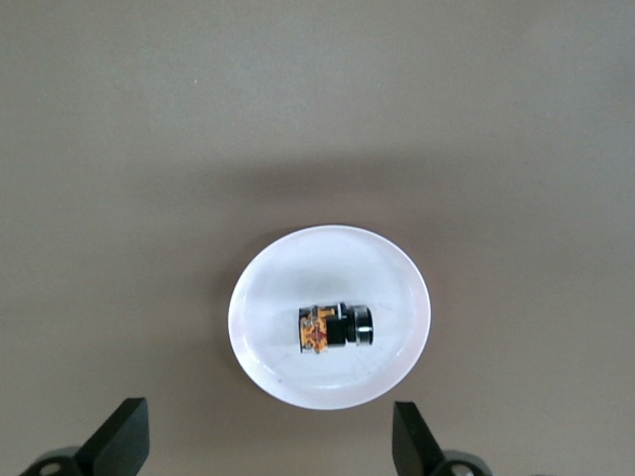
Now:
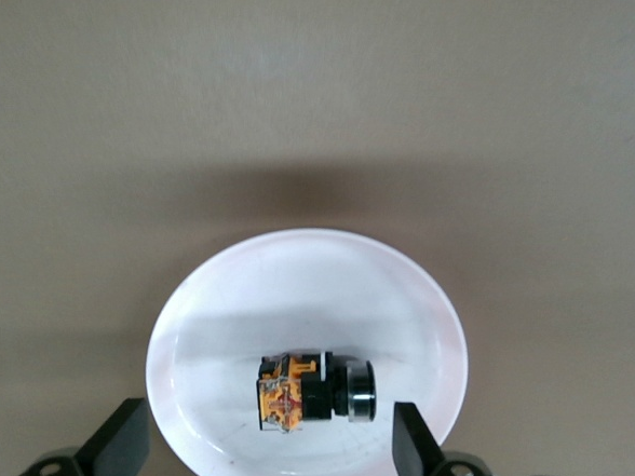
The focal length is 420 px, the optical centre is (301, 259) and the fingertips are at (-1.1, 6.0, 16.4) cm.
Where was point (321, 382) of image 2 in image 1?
[339, 320]
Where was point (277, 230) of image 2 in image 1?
[307, 226]
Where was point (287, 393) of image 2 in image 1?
[317, 328]
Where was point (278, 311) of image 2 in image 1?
[309, 277]
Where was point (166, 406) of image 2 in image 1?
[239, 342]
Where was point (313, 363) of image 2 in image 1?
[333, 310]
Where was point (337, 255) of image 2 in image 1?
[346, 240]
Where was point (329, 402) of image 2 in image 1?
[344, 333]
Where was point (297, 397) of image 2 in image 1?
[324, 330]
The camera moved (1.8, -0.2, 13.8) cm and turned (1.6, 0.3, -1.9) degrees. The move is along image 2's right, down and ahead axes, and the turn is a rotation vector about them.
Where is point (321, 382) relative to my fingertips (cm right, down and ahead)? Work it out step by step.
Same point in image 1: (339, 320)
Lens distortion: small
Without the rotation = (339, 320) rotated by (-1.6, -0.3, 1.9) degrees = (335, 333)
Parallax in y = 333 − 382 = -49 px
Pixels from centre = 333 − 259 = 74 px
Depth = (focal length × move down − pixels from centre × move ahead) ÷ parallax = (420 × (-0.2) − 74 × 13.8) ÷ (-49) = (-84 − 1021.2) ÷ (-49) = -1105.2 ÷ (-49) = 22.6 cm
Right of the camera = (x − centre x) × depth ÷ focal length = (321 − 301) × 22.6 ÷ 420 = 1.1 cm
Down from the camera = (y − centre y) × depth ÷ focal length = (382 − 259) × 22.6 ÷ 420 = 6.6 cm
Offset = (right, down, depth) − fingertips = (1.1, 6.6, 22.6) − (-1.1, 6.0, 16.4) = (2.2, 0.6, 6.2) cm
Between the fingers? no
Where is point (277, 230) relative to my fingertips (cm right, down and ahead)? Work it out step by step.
Same point in image 1: (307, 226)
Lens distortion: small
Without the rotation = (307, 226) rotated by (-1.6, -0.3, 1.9) degrees = (306, 238)
Parallax in x = 306 − 277 = 29 px
Pixels from centre = 306 − 301 = 5 px
Depth = (focal length × move right − pixels from centre × move ahead) ÷ parallax = (420 × 1.8 − 5 × 13.8) ÷ 29 = (756 − 69) ÷ 29 = 687 ÷ 29 = 23.7 cm
Right of the camera = (x − centre x) × depth ÷ focal length = (277 − 301) × 23.7 ÷ 420 = -1.4 cm
Down from the camera = (y − centre y) × depth ÷ focal length = (230 − 259) × 23.7 ÷ 420 = -1.6 cm
Offset = (right, down, depth) − fingertips = (-1.4, -1.6, 23.7) − (-1.1, 6.0, 16.4) = (-0.3, -7.6, 7.3) cm
Between the fingers? no
